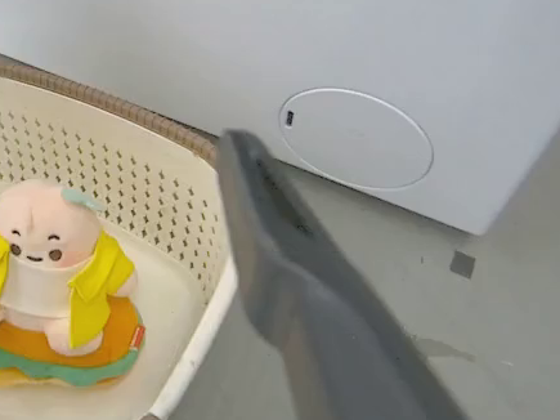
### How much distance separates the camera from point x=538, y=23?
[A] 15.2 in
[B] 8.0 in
[A]

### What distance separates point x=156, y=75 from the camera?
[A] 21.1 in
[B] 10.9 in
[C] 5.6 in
[A]

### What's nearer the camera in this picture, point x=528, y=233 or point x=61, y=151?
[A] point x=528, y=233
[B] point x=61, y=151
[B]

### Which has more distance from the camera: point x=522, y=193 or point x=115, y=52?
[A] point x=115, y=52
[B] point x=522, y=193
[B]

